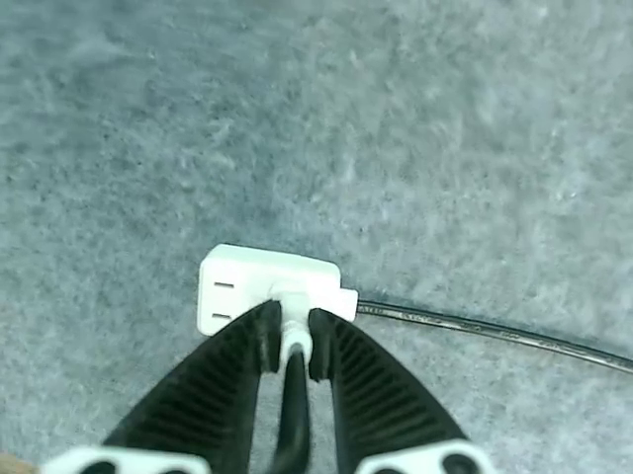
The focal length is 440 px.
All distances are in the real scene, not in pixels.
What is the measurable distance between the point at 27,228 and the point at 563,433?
0.622 feet

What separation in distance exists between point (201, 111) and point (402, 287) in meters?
0.078

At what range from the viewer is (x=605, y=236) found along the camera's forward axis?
0.429 ft

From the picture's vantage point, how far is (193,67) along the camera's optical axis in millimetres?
116

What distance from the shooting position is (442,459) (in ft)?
0.249

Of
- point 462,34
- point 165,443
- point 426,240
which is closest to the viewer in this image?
point 165,443

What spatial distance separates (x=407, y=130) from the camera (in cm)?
12.1

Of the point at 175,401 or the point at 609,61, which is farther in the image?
the point at 609,61

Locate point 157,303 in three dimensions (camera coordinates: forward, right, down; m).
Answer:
(0.143, -0.055, 0.021)

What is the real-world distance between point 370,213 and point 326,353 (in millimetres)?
42

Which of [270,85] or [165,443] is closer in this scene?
[165,443]

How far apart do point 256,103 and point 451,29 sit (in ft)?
0.174

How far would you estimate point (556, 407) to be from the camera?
0.505ft

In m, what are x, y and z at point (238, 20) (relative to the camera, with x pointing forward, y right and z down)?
(0.112, -0.022, -0.054)

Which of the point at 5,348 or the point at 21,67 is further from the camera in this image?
the point at 5,348

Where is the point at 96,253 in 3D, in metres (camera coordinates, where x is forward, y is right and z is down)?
(0.137, -0.071, 0.005)

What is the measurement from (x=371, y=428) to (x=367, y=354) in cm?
2.2

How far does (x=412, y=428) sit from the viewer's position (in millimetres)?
85

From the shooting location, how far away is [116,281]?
0.141 m

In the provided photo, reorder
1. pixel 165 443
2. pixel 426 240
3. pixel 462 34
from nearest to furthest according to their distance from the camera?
pixel 165 443, pixel 462 34, pixel 426 240

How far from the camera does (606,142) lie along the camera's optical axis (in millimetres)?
121

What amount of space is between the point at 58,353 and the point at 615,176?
181 millimetres

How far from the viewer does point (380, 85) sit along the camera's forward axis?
117 mm
